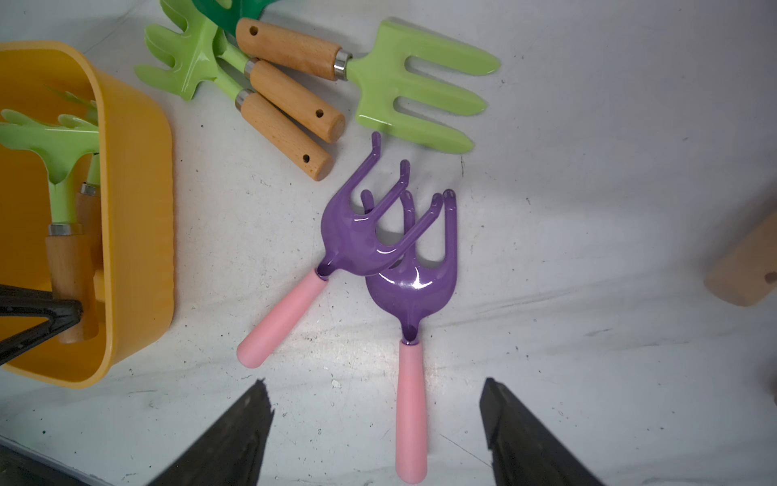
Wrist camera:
> How far apart sideways are the gripper tips and the purple rake @ (411, 286), and in what direction? (in mm) Roughly is fine.
That's 24 mm right.
> Tell me the distance from the camera to the purple rake @ (411, 286). (in mm) Roughly is fine.
207 mm, roughly.
